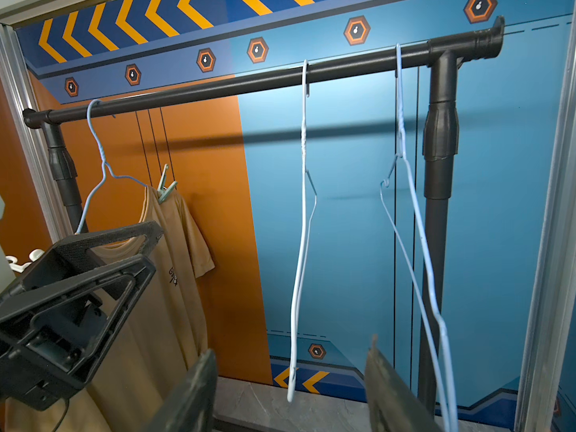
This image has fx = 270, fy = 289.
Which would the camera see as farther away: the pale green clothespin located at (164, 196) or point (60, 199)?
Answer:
point (60, 199)
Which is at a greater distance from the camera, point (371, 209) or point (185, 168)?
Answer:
point (185, 168)
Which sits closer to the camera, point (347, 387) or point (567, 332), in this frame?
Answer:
point (567, 332)
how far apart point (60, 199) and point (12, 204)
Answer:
0.101m
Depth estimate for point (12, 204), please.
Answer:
0.702m
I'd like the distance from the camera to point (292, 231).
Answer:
0.628m
